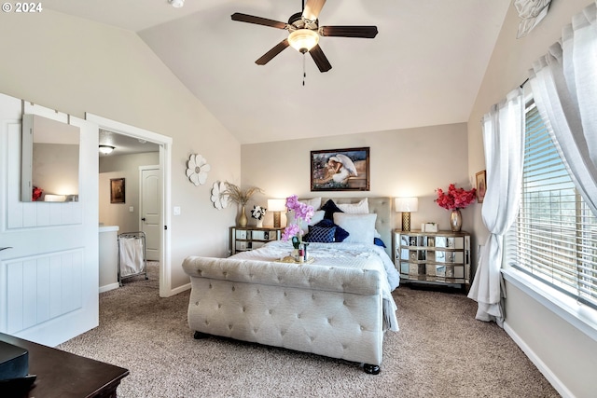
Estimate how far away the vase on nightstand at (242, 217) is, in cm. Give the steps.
Endpoints: (242, 205), (242, 227)
Physical span: about 38.3 cm
Span in pixels = 227 - 205 = 22 px
Focal length: about 280 px
Depth = focal length * physical span / span in pixels = 280 * 38.3 / 22 = 487.5 cm
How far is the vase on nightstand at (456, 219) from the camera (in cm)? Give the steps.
Endpoints: (456, 209), (456, 231)
Physical span: about 32.5 cm
Span in pixels = 231 - 209 = 22 px
Depth = focal length * physical span / span in pixels = 280 * 32.5 / 22 = 413.6 cm
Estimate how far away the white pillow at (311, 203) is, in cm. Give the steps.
Endpoints: (299, 201), (321, 198)
Physical span: about 36.2 cm
Span in pixels = sqrt((321 - 299)^2 + (201 - 198)^2) = 22 px
Depth = focal length * physical span / span in pixels = 280 * 36.2 / 22 = 460.7 cm
